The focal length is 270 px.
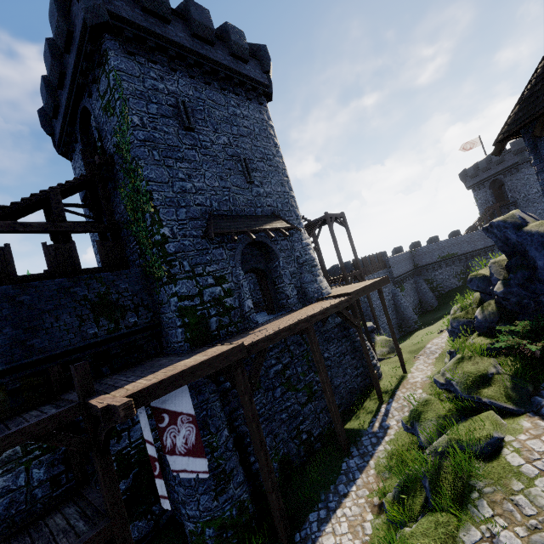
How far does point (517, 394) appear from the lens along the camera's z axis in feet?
25.5

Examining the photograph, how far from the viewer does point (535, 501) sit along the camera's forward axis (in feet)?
16.9

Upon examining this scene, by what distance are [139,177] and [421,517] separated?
14.0m

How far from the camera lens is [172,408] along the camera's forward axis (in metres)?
7.29

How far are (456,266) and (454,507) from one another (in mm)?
41061

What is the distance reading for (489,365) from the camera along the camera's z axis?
8.88 meters

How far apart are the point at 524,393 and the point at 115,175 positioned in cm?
1762

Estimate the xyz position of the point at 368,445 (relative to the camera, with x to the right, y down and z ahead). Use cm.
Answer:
(401, 722, 1130)

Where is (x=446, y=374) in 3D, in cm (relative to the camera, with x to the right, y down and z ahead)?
(632, 370, 984)

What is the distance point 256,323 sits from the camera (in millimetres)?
12898

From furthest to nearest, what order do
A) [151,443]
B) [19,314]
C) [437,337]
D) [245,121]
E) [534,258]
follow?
[437,337] > [245,121] > [534,258] > [19,314] > [151,443]

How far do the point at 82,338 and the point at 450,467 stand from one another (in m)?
12.0

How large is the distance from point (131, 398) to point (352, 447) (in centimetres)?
954

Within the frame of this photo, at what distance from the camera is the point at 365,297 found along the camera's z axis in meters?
28.2

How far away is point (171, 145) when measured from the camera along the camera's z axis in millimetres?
12336

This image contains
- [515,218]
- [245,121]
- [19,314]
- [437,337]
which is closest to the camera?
[19,314]

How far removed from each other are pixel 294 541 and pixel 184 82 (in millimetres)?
19227

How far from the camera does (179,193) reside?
1205 centimetres

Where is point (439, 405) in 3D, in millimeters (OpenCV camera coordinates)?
(5704, 4549, 9242)

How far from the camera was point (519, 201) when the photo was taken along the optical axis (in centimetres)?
3850

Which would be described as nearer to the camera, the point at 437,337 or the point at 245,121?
the point at 245,121

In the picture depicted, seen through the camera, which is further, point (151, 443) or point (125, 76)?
point (125, 76)

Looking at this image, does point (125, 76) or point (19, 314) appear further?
point (125, 76)
